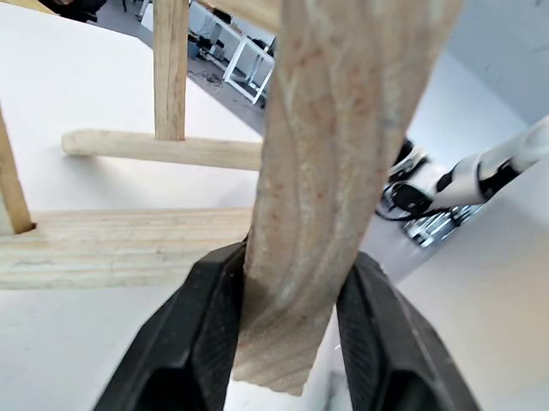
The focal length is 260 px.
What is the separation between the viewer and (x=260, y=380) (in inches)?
4.12

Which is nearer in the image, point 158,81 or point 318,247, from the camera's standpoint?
point 318,247

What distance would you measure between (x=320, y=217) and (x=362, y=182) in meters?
0.013

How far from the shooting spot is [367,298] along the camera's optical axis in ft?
0.203

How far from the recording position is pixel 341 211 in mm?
66

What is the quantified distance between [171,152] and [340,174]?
227 millimetres

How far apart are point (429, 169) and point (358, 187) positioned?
369 millimetres

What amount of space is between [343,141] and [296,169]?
13mm

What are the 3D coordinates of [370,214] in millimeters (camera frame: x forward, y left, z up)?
(65, -22, 3)

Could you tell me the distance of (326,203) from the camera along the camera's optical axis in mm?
66

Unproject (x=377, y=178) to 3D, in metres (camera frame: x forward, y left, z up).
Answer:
(0.062, -0.023, 0.011)

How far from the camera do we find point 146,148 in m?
0.246

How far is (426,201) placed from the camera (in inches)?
14.22

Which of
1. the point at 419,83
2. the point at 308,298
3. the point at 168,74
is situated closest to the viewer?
the point at 419,83

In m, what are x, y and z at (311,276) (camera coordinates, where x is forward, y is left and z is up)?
(0.074, -0.008, -0.015)

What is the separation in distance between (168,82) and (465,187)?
0.350 metres

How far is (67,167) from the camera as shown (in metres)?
0.240

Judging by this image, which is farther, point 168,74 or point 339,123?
point 168,74

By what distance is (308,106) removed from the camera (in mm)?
58

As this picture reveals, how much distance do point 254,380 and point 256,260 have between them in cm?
6.1

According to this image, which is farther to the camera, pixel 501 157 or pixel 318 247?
pixel 501 157

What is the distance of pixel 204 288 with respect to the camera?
64 mm

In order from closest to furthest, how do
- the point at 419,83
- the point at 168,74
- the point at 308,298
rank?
1. the point at 419,83
2. the point at 308,298
3. the point at 168,74
